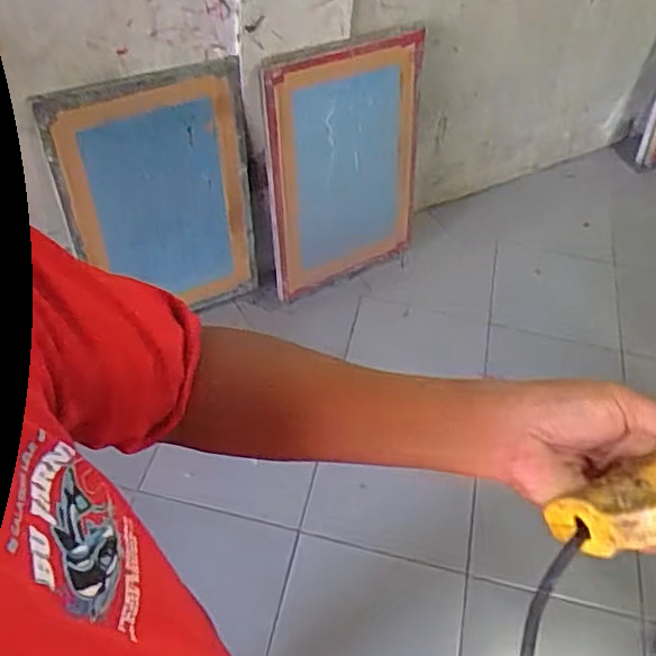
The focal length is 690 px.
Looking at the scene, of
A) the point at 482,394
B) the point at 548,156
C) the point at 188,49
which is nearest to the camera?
the point at 482,394

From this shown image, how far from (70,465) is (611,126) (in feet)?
8.698

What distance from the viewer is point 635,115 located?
2532 millimetres

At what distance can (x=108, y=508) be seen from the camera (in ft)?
1.145

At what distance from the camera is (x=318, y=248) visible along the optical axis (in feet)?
6.509

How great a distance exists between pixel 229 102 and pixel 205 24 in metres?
0.176

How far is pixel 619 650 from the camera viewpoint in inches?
58.29

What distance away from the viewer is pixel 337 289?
212.4cm

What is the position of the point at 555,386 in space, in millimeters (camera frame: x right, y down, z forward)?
(133, 34, 401)

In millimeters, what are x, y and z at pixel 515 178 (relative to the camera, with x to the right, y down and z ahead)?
(680, -546, 2495)

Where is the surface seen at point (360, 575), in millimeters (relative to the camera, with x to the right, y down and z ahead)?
(73, 562, 1556)

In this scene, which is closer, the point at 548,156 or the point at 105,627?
the point at 105,627

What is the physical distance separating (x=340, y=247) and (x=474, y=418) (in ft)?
5.409

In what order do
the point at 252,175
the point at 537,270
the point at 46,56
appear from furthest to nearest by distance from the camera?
1. the point at 537,270
2. the point at 252,175
3. the point at 46,56

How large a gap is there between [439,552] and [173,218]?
1.028 metres

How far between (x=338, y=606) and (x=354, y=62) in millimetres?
1238

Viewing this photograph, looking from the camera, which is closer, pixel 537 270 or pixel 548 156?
pixel 537 270

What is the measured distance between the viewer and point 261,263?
190.3 cm

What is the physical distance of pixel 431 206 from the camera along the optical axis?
7.685 feet

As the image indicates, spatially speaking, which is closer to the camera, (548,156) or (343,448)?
(343,448)

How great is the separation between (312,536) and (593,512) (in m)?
1.308

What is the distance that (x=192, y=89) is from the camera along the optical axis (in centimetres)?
152.9

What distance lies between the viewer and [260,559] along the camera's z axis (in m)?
1.550
